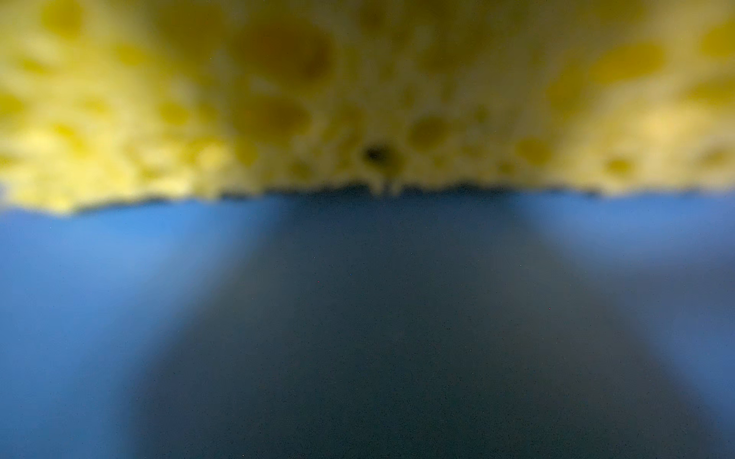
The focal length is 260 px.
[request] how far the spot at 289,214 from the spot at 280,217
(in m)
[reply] ~0.002 metres
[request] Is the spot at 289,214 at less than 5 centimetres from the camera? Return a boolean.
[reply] false
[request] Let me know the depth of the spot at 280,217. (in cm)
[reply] ~6.2 centimetres
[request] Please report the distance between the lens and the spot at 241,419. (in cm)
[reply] ~4.6 centimetres
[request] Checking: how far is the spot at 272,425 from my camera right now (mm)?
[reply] ~45 millimetres
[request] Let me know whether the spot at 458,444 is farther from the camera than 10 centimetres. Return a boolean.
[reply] false
